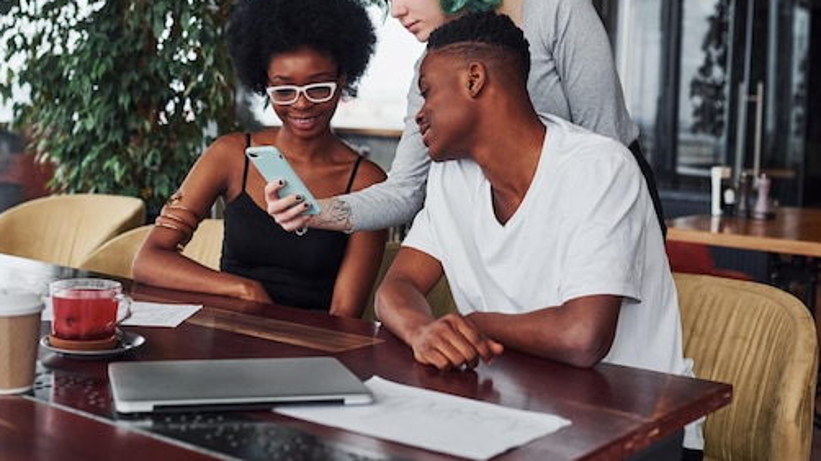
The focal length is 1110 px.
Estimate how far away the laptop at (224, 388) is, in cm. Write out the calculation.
Endpoints: (109, 388), (360, 380)
True span ≈ 29.7 cm
Apparent span = sqrt((360 - 109)^2 + (388 - 380)^2) = 251 px
Depth = focal length * true span / apparent span = 1110 * 29.7 / 251 = 131.3 cm
